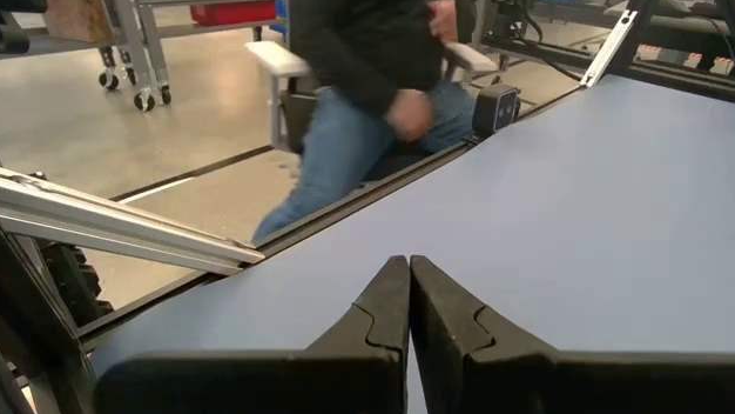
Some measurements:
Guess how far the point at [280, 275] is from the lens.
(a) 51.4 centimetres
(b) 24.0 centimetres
(b)
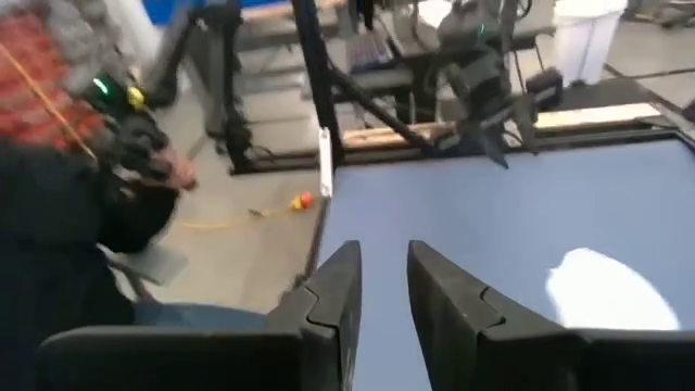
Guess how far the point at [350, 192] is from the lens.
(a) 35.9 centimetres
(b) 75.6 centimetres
(b)
